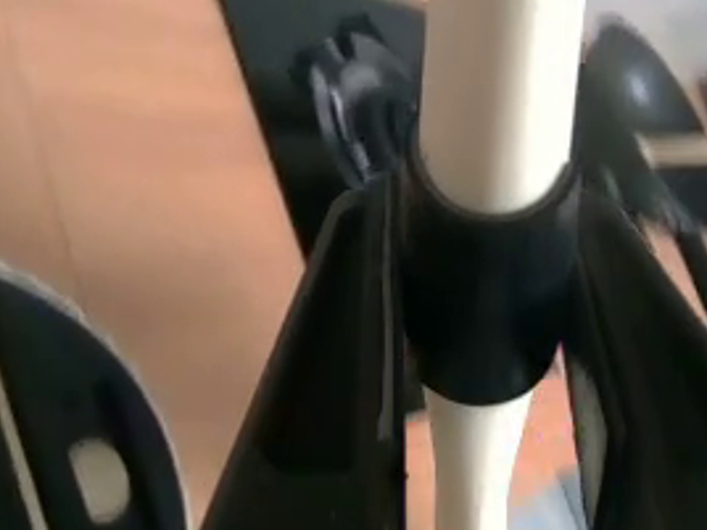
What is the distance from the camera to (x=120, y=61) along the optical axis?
0.55 metres

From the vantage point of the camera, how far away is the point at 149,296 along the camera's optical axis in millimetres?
504

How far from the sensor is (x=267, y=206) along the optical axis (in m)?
0.61

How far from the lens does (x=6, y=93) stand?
0.47 metres

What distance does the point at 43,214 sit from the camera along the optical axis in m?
0.47

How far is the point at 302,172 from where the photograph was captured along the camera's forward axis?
2.144 feet

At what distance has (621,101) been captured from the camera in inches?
32.78

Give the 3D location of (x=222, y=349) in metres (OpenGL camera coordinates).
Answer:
(-0.079, -0.051, -0.534)

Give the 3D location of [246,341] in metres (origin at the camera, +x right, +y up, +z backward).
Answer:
(-0.066, -0.048, -0.552)

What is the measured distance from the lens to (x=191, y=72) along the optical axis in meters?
0.60

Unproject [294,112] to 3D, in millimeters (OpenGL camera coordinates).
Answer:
(-45, 119, -674)

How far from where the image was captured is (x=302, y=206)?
641 millimetres
